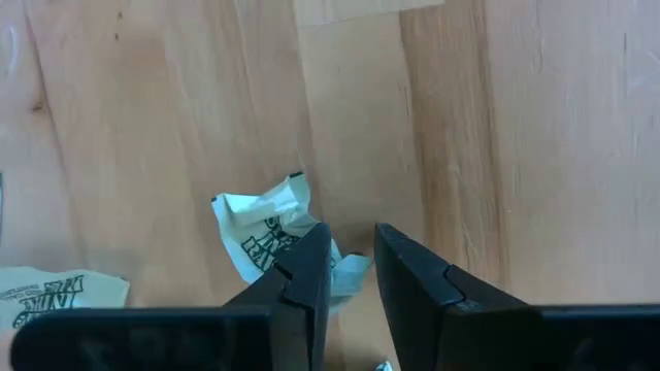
[request] Sideways adjustment for the crumpled sachet at (263, 232) (mm)? Roughly is fine. Number only. Use signs: + is right.
[reply] -31
[request] the depth at the crumpled sachet at (263, 232) (mm)? Roughly is fine. Number only.
[reply] 107
[request] Using the camera on my hand, how far up or down is the crumpled sachet at (263, 232) from where I point (mm)? Roughly is fine. Number only. Count up as positive.
[reply] +4
